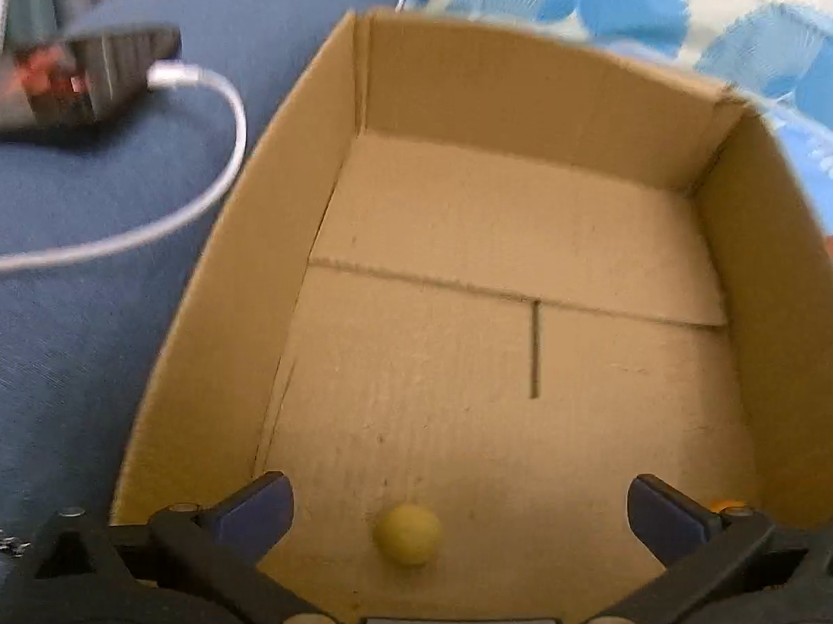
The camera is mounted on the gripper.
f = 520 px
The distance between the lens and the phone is 14.2 cm.
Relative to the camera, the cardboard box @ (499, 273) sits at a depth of 29.9 cm.
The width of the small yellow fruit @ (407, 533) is 2.8 cm.
